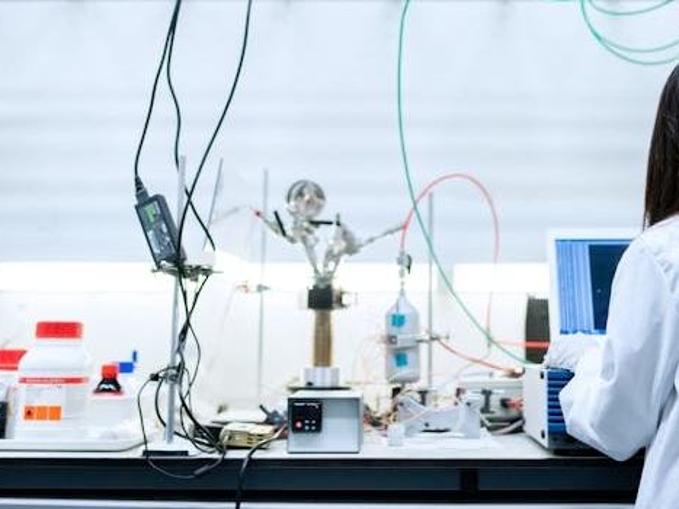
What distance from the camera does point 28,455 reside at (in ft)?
4.23

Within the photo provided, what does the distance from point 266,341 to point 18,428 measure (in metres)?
0.83

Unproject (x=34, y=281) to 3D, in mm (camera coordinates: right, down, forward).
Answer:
(-924, 82, 2242)

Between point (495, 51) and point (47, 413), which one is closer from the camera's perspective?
point (47, 413)

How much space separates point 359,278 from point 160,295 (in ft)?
2.02

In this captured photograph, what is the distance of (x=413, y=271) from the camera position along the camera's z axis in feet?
6.84

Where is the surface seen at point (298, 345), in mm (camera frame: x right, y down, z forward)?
(-118, 271, 2092)

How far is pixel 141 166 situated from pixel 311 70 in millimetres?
620

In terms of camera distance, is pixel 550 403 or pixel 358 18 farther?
pixel 358 18

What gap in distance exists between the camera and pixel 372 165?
2.20 meters

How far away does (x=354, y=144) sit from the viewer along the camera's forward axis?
2.22 m

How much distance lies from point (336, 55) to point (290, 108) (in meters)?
0.23

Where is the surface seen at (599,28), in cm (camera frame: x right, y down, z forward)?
(85, -74, 218)

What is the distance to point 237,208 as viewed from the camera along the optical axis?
179cm

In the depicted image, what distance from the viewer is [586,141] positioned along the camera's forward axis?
2.13 m

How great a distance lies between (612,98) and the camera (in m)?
2.14

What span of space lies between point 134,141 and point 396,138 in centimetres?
83

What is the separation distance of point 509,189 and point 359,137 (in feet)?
1.66

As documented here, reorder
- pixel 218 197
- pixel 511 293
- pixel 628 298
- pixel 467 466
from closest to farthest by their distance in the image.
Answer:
1. pixel 628 298
2. pixel 467 466
3. pixel 218 197
4. pixel 511 293

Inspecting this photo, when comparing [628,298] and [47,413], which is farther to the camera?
[47,413]

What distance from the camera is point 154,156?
2.27 metres

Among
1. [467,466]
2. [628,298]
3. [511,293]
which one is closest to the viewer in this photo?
[628,298]

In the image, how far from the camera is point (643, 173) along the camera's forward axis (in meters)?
2.10
